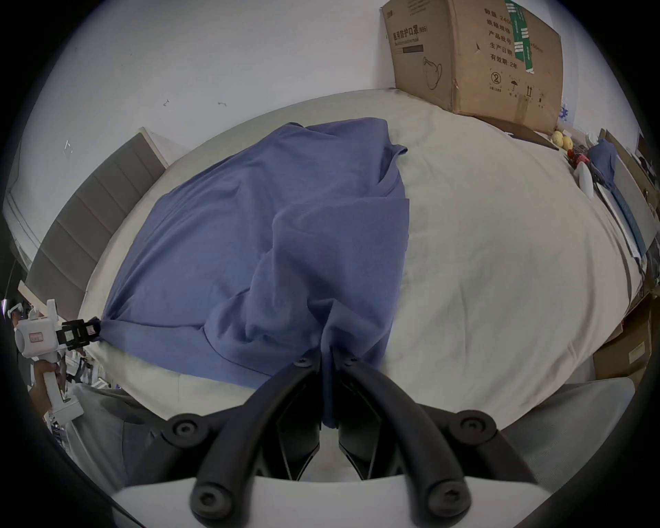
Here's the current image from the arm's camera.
> depth from camera for the spot at pixel (372, 382)
(Unit: cm) Return JSON.
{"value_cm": 6.8}
> depth from camera for the spot at pixel (415, 426)
(Unit: cm) Return JSON.
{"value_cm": 4.2}
> depth from camera for the spot at pixel (415, 197)
(Unit: cm) Return JSON.
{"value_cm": 18.9}
> depth from camera for the spot at pixel (240, 146)
(Unit: cm) Return JSON.
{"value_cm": 45.7}
> depth from camera for the spot at pixel (263, 234)
(Unit: cm) Return JSON.
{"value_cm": 21.2}
> depth from camera for the spot at pixel (322, 126)
(Unit: cm) Return JSON.
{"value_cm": 30.5}
